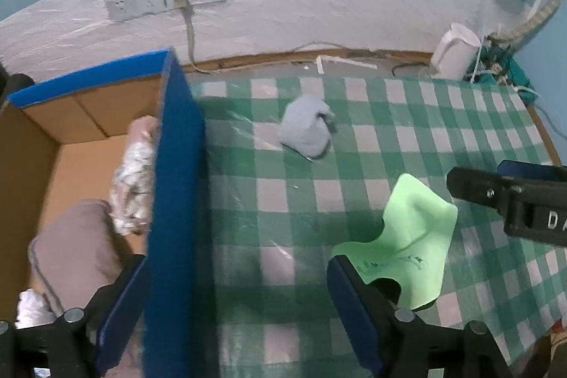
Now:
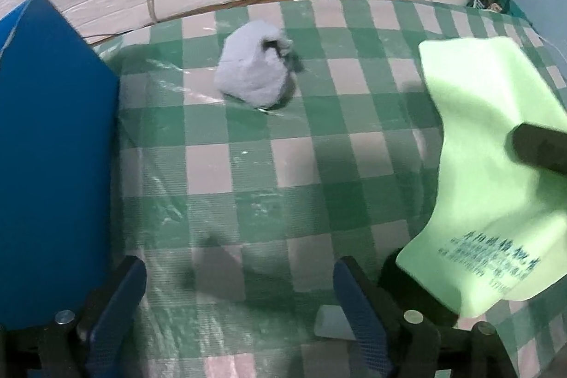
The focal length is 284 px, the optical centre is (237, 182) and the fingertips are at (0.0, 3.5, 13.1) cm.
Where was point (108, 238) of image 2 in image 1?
[194, 237]
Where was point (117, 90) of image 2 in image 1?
[204, 129]
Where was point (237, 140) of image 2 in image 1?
[291, 178]
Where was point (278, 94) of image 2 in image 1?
[321, 149]
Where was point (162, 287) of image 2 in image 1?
[238, 273]
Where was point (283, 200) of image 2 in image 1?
[320, 220]
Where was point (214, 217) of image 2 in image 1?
[274, 227]
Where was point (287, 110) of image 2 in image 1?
[325, 160]
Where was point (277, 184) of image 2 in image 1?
[316, 209]
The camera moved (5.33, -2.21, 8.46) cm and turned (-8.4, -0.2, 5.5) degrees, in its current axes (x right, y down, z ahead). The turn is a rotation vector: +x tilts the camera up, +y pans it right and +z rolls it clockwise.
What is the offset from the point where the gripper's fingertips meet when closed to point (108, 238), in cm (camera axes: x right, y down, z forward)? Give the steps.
Match in image 1: (194, 237)
Lens distortion: too large to triangulate
Depth by eye ≈ 17.1 cm
Right of the camera ≈ -8.6 cm
Down from the camera ≈ 3.7 cm
From the fingertips = (right, down, depth) - fingertips = (-8.6, 3.7, 17.1) - (0.0, 3.5, 13.1) = (-8.6, 0.2, 4.0) cm
Between the fingers? no
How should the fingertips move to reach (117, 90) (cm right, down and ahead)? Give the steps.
Match in image 1: (204, 129)
Lens distortion: too large to triangulate
Depth by eye ≈ 20.3 cm
Right of the camera ≈ -9.6 cm
Down from the camera ≈ -7.4 cm
From the fingertips = (right, down, depth) - fingertips = (-9.6, -7.4, 20.3) - (0.0, 3.5, 13.1) = (-9.6, -10.9, 7.2) cm
Between the fingers? no
